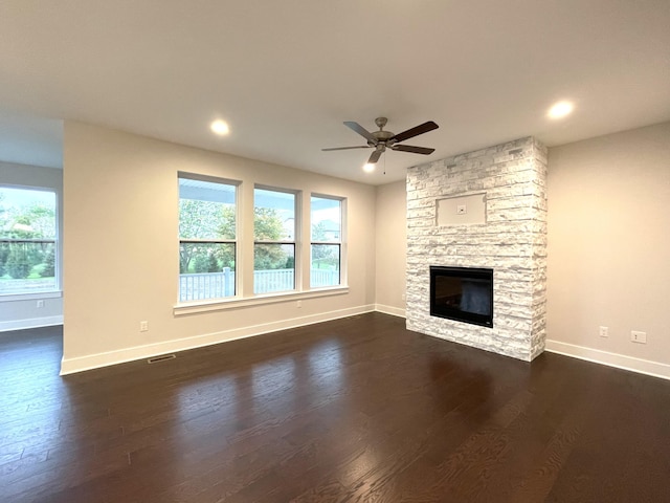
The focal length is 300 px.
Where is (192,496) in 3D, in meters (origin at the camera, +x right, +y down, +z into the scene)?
(-0.79, 1.34, 1.63)

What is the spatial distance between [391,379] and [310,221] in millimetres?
3126

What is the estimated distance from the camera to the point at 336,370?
334 cm

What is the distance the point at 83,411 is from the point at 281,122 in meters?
3.21

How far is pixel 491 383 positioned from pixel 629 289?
2007 millimetres

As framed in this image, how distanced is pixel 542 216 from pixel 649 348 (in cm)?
180

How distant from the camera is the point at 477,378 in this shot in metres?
3.16

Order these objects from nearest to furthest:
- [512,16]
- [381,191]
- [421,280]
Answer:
[512,16]
[421,280]
[381,191]

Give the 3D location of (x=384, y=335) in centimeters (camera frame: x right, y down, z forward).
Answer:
(78, 132, 466)

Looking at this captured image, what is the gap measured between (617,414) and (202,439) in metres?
3.31

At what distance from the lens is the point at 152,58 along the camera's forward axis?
7.06ft

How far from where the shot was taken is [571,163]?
12.5ft

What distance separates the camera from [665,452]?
2.01m

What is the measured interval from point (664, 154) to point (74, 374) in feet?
22.1

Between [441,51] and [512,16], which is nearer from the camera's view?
[512,16]

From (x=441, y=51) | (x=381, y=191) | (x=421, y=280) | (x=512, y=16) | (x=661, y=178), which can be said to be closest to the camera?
(x=512, y=16)

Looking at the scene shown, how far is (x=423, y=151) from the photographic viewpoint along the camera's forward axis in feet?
10.1

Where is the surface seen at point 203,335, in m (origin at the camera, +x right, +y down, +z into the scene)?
(-1.85, 1.18, 4.18)

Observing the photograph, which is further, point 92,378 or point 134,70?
point 92,378

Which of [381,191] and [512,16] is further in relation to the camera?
[381,191]

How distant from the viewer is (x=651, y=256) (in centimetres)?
326

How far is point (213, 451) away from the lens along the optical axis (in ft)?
6.59

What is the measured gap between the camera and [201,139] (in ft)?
12.5
